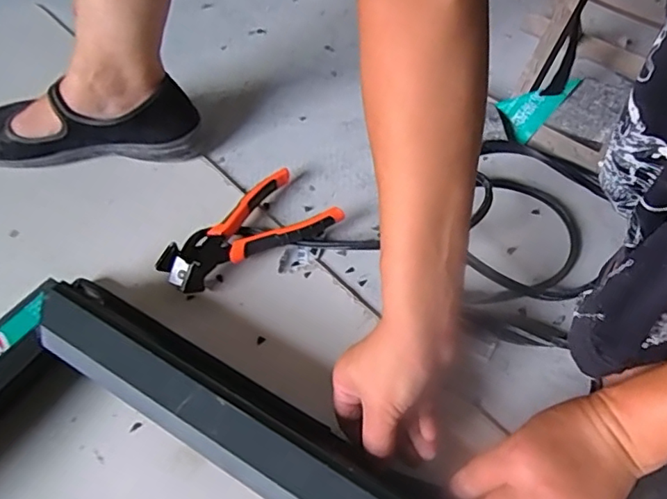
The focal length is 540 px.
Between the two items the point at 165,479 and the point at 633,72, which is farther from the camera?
the point at 633,72

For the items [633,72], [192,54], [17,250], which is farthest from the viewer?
[192,54]

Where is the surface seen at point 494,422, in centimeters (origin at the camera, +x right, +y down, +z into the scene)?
(13.7, 14.6, 44.1)

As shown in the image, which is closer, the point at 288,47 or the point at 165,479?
the point at 165,479

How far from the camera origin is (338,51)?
2.477 ft

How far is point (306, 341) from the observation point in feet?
1.64

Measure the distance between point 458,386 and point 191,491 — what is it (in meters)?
0.22

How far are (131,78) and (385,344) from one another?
390 mm

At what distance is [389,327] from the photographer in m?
0.35

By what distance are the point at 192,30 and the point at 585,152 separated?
1.873 ft

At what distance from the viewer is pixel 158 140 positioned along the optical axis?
0.60 m

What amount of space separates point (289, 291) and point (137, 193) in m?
0.22

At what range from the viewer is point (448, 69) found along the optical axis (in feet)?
1.02

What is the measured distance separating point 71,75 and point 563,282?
52.0cm

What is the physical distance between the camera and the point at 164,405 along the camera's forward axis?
0.39 meters

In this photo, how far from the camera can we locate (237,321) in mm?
512

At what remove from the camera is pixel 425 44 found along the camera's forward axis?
30.7 centimetres

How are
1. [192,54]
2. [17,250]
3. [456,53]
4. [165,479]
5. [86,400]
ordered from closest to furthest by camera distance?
[456,53] < [165,479] < [86,400] < [17,250] < [192,54]

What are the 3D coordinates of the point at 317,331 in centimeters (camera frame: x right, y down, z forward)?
(-1.2, 7.5, 50.1)

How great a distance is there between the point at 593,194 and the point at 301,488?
425 mm

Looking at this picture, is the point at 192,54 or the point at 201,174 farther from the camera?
the point at 192,54

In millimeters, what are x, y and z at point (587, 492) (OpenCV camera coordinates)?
(152, 146, 307)

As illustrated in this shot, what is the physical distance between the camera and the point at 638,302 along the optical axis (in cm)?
25.4
